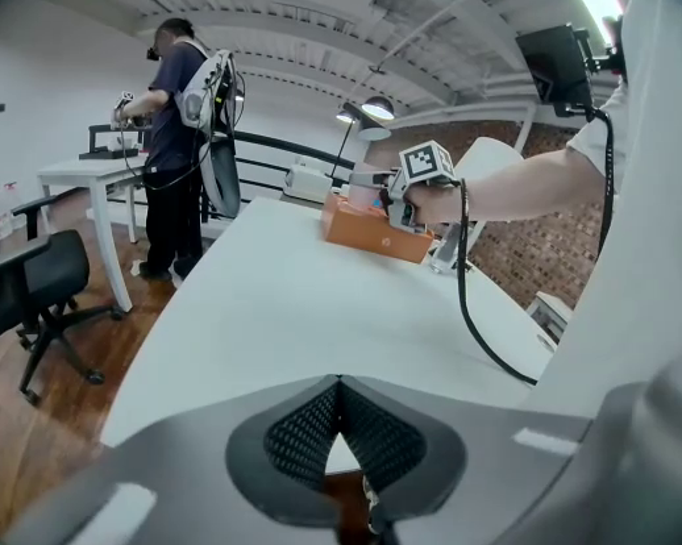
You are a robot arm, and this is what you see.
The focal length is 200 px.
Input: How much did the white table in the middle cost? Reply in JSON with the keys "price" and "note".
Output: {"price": null, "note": "The photo doesn't show what the table cost."}
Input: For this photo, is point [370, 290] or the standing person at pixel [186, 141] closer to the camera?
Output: point [370, 290]
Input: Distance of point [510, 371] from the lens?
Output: 22.3 centimeters
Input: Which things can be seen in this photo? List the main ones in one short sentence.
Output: There are white tables, an orange box, an office chair, lamps, a brick wall, a person wearing a backpack, and another person's arm holding a gripper device.
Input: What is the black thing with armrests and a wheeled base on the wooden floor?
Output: An office chair
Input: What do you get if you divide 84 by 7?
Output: Dividing 84 by 7 gives 12.
